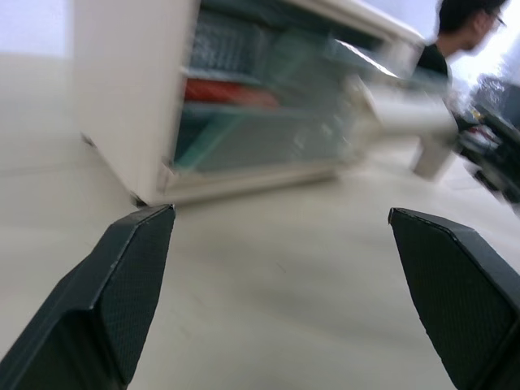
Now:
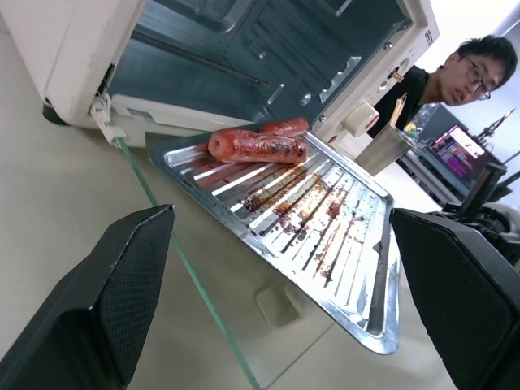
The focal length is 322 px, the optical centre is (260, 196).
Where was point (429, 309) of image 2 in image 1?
on the gripper
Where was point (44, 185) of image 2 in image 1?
hidden
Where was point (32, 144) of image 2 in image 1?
hidden
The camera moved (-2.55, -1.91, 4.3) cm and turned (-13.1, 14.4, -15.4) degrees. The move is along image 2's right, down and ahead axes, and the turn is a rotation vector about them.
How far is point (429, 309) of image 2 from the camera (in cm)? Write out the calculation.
Match in image 1: it moves with the camera, so can't triangulate
Depth ≈ 8.0 cm
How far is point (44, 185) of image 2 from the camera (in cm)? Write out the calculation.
Match in image 1: hidden, so can't triangulate
Depth ≈ 16.2 cm
